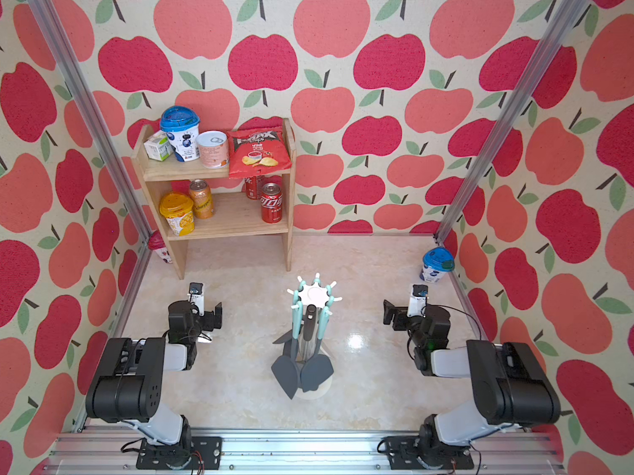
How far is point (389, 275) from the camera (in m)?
1.117
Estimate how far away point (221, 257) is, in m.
1.168
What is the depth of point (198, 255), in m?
1.176
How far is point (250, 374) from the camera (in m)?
0.885
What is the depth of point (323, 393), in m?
0.846
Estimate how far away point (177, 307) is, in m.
0.764
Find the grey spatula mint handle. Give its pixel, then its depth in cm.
(320, 369), 77.4 cm
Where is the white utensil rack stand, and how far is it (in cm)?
(311, 308), 54.6 cm
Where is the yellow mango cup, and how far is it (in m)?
(180, 219), 0.880 m
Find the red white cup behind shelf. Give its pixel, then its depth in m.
(156, 243), 1.070 m
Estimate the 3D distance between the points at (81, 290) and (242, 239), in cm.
56.6
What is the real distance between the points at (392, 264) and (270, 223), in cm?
49.7
